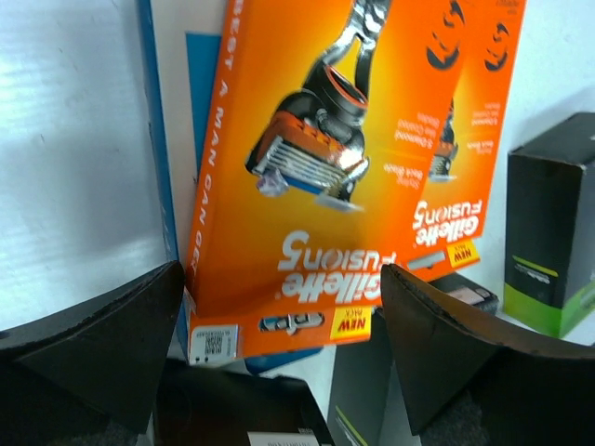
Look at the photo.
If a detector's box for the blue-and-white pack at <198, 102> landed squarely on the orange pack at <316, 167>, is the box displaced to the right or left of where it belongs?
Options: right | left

right

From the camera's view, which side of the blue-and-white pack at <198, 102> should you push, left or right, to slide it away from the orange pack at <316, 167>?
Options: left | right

right

